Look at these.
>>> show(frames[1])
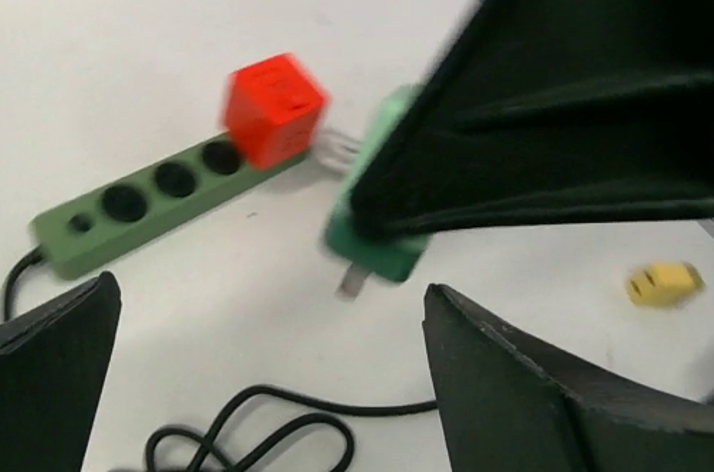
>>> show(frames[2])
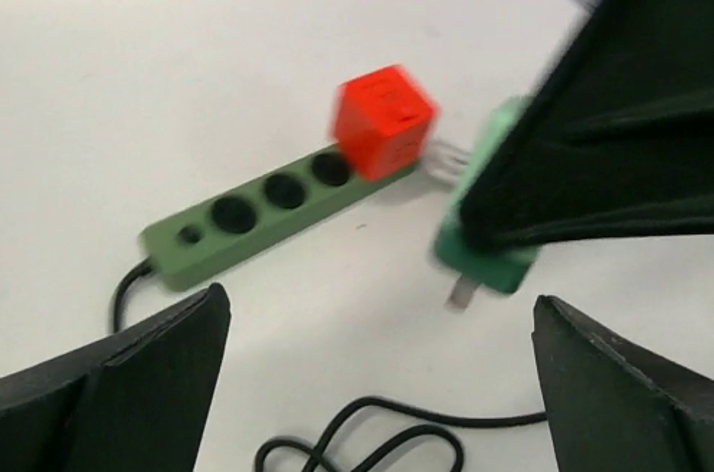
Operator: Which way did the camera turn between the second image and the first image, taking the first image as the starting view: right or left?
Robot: Left
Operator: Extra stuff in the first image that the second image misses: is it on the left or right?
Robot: Right
